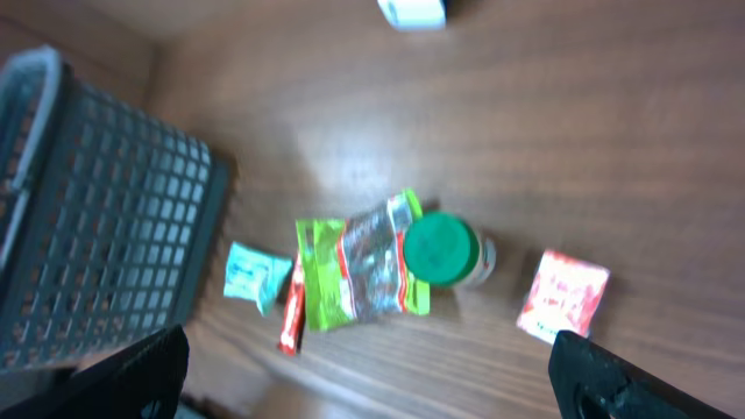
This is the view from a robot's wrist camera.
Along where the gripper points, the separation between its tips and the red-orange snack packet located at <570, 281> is 0.20 meters.
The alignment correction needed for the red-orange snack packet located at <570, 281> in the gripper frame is 0.17 meters to the right and 0.12 meters down.
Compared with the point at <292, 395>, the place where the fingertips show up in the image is higher.
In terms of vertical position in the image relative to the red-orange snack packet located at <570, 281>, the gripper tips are further down.
